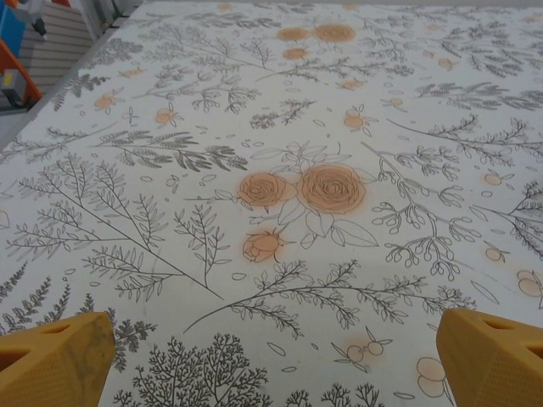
Say the depth of the spot at pixel (332, 341). In cm, please. Answer in a sentence.
The spot at pixel (332, 341) lies at roughly 14.5 cm from the camera.

What's the depth of the spot at pixel (83, 170) in this frame? In cm, please. Answer in a sentence.
Along the camera's viewing axis, the spot at pixel (83, 170) is 21.9 cm out.

In this picture, how far from the camera is the spot at pixel (243, 17)? In cm, please. Answer in a sentence.
Looking through the camera, the spot at pixel (243, 17) is about 35.7 cm away.

The spot at pixel (541, 200) is less than 8 cm from camera, true?
no

distance from camera to the spot at pixel (398, 13)? In cm, please. Answer in a sentence.
The range from the camera to the spot at pixel (398, 13) is 34.8 cm.

